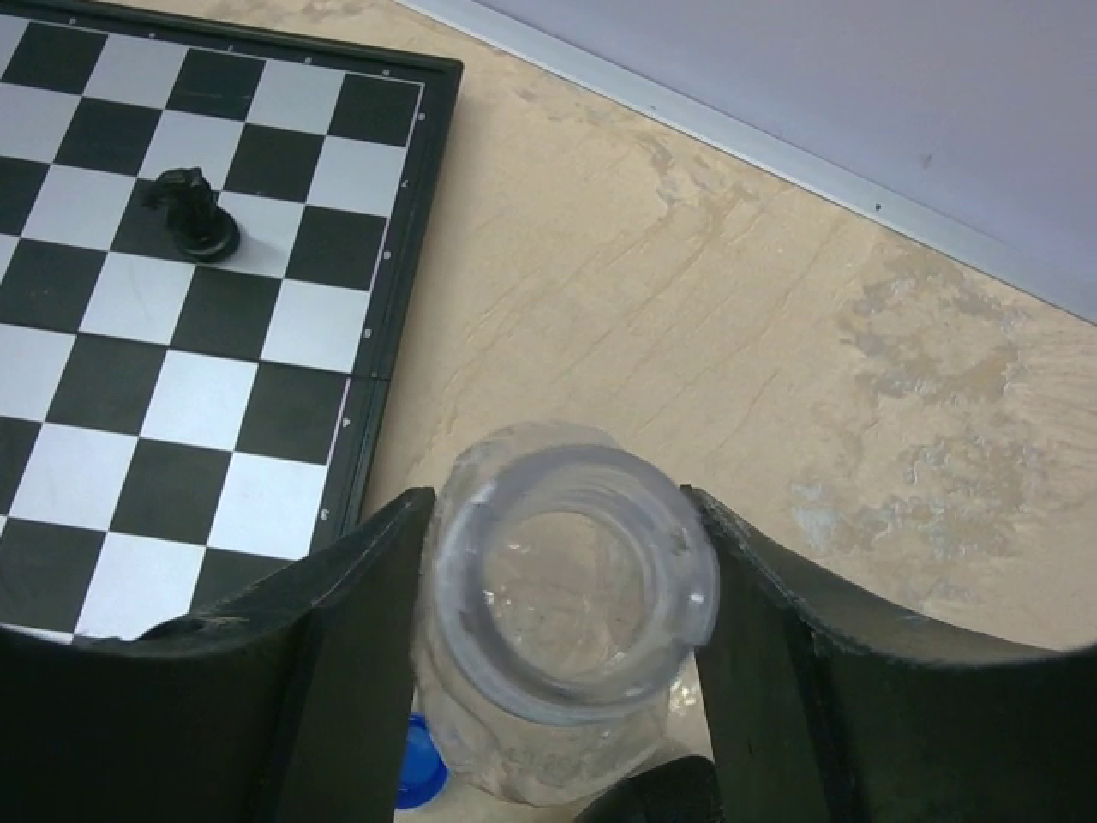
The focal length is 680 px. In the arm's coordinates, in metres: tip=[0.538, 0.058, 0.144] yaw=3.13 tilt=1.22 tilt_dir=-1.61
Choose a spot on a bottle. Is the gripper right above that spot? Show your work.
Bottle: pixel (614, 621)
Where the gripper would land: (555, 502)
Offset right in the image ≈ 0.010 m
Offset up in the image ≈ -0.026 m
Image right, in the arm's axes = (cos(yaw), sin(yaw)) = (cos(3.13), sin(3.13)) = (-1.000, 0.012)
Image up, in the arm's axes = (-sin(yaw), cos(yaw)) = (-0.012, -1.000)
Move = offset right × image right + offset up × image up = 0.010 × (-1.000, 0.012) + (-0.026) × (-0.012, -1.000) = (-0.010, 0.026) m
Target = tip + move = (0.538, 0.058) + (-0.010, 0.026) = (0.528, 0.084) m
Distance to move = √((-0.010)² + 0.026²) = 0.028 m
Lined up (within 0.02 m)? 0.028 ≥ 0.02, so no
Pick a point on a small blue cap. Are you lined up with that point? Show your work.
Small blue cap: pixel (424, 772)
Where the gripper would land: (555, 502)
Offset right in the image ≈ -0.039 m
Offset up in the image ≈ -0.069 m
Image right, in the arm's axes = (cos(yaw), sin(yaw)) = (cos(3.13), sin(3.13)) = (-1.000, 0.012)
Image up, in the arm's axes = (-sin(yaw), cos(yaw)) = (-0.012, -1.000)
Move = offset right × image right + offset up × image up = -0.039 × (-1.000, 0.012) + (-0.069) × (-0.012, -1.000) = (0.040, 0.069) m
Target = tip + move = (0.538, 0.058) + (0.040, 0.069) = (0.578, 0.127) m
Distance to move = √(0.040² + 0.069²) = 0.080 m
Lined up (within 0.02 m)? 0.080 ≥ 0.02, so no
